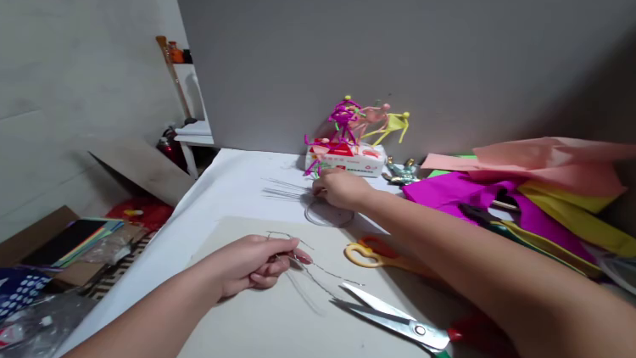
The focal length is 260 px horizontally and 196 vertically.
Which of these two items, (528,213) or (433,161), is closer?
(528,213)

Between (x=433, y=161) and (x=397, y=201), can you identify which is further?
(x=433, y=161)

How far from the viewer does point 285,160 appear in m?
0.644

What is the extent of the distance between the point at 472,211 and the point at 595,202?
177 millimetres

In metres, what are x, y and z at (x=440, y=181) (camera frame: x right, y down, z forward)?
(0.229, 0.005, 0.523)

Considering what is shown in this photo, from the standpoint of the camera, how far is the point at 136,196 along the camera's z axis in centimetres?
145.5

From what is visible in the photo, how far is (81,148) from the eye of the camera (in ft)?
3.803

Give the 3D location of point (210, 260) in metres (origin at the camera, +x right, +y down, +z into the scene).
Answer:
(-0.112, 0.113, 0.269)

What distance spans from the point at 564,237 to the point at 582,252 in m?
0.030

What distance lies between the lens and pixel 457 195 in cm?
50.5

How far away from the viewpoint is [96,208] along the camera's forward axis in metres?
1.268

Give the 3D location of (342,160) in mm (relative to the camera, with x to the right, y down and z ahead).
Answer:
(49, -53, 560)

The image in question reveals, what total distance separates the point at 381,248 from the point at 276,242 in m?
0.150

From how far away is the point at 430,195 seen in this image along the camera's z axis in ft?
1.653

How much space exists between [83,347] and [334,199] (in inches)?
13.23

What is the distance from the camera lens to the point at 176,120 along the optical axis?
1865mm

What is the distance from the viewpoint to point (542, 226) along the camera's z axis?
451 mm

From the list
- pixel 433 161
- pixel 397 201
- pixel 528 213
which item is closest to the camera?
pixel 397 201

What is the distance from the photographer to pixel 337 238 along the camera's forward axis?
403 millimetres

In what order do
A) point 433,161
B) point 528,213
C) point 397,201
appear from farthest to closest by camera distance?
point 433,161 → point 528,213 → point 397,201

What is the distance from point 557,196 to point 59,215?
5.562ft

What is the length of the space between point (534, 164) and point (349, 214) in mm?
317

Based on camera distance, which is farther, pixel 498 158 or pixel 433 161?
pixel 433 161
